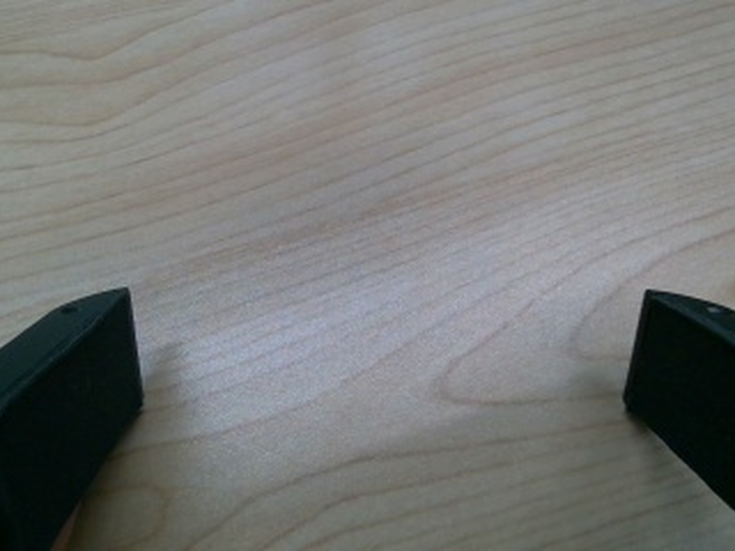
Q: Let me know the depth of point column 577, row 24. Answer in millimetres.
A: 147 millimeters
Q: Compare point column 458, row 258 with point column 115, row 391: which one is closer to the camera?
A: point column 115, row 391
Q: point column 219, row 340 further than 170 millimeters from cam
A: nope
